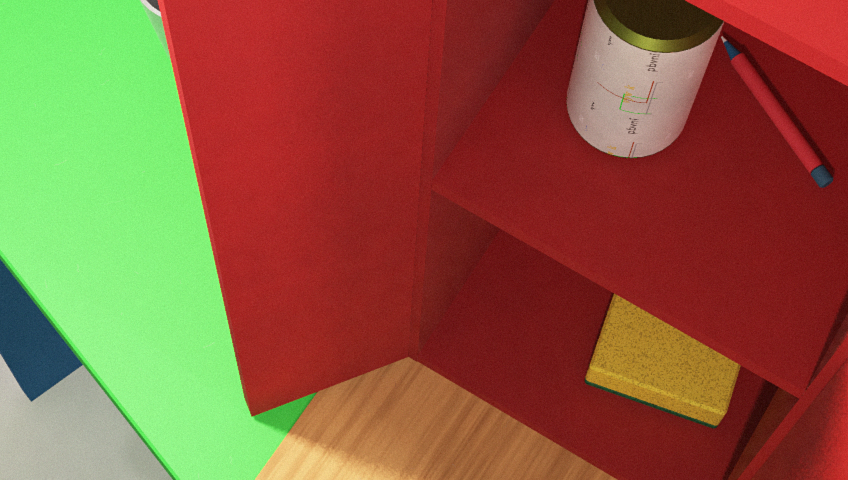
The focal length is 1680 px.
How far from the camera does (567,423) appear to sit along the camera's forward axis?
1.133m

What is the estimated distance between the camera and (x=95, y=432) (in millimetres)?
2058

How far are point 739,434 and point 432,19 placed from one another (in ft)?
1.634

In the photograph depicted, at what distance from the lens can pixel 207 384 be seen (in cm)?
115.0

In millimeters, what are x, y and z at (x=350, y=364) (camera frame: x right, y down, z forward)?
(-49, 83, 1122)

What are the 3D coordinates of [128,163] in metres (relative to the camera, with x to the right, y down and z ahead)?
(-0.214, -0.055, 1.214)

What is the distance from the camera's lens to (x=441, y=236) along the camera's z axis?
0.999 metres

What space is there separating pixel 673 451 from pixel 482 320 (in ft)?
0.516

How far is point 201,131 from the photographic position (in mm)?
750

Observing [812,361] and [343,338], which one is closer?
[812,361]

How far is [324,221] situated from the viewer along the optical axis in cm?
89.3

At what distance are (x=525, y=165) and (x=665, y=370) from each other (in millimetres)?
274

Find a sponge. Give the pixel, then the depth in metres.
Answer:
(660,366), 1.115 metres

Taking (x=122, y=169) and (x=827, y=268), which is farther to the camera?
(x=122, y=169)

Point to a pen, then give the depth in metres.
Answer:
[779, 116], 0.903 metres

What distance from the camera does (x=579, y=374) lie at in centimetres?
114.7

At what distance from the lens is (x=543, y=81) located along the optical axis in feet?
3.007

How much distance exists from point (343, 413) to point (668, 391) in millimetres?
220

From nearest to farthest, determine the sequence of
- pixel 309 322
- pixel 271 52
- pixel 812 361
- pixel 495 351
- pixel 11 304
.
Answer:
pixel 271 52 < pixel 812 361 < pixel 309 322 < pixel 495 351 < pixel 11 304
